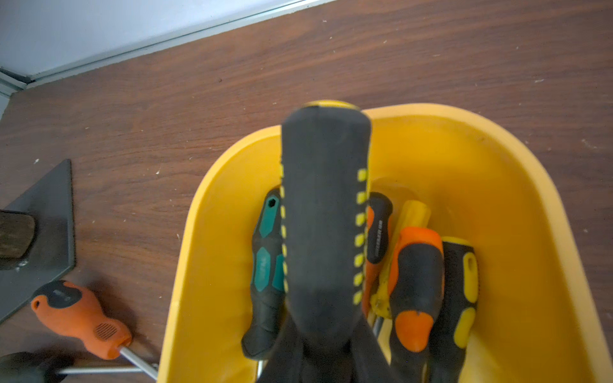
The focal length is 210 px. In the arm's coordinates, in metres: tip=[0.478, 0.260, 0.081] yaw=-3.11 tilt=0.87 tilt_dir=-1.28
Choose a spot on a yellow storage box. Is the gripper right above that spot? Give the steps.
Yellow storage box: at (445, 158)
Where the gripper would land: (349, 304)
Offset right in the picture ≈ 0.063 m
Offset up in the picture ≈ 0.074 m
Picture right, in the arm's axes = (cos(yaw), sin(yaw)) = (cos(-3.11), sin(-3.11)) = (-1.000, -0.032)
Picture up, in the arm's axes = (-sin(yaw), cos(yaw)) = (0.032, -1.000)
Move = offset right × picture right + offset up × picture up = 0.063 × (-1.000, -0.032) + 0.074 × (0.032, -1.000) = (-0.061, -0.076) m
New position = tip + move = (0.478, 0.260) + (-0.061, -0.076) = (0.417, 0.184) m
Distance to move = √((-0.061)² + (-0.076)²) = 0.097 m
Lined up (within 0.02 m)? 0.097 ≥ 0.02, so no
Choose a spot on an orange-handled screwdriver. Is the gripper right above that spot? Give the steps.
Orange-handled screwdriver: at (64, 305)
Where the gripper would land: (349, 304)
Offset right in the picture ≈ -0.230 m
Offset up in the picture ≈ -0.005 m
Picture right, in the arm's axes = (cos(yaw), sin(yaw)) = (cos(-3.11), sin(-3.11)) = (-1.000, -0.032)
Picture up, in the arm's axes = (-sin(yaw), cos(yaw)) = (0.032, -1.000)
Move = offset right × picture right + offset up × picture up = -0.230 × (-1.000, -0.032) + (-0.005) × (0.032, -1.000) = (0.230, 0.012) m
New position = tip + move = (0.478, 0.260) + (0.230, 0.012) = (0.708, 0.272) m
Distance to move = √(0.230² + 0.012²) = 0.230 m
Lined up (within 0.02 m)? 0.230 ≥ 0.02, so no
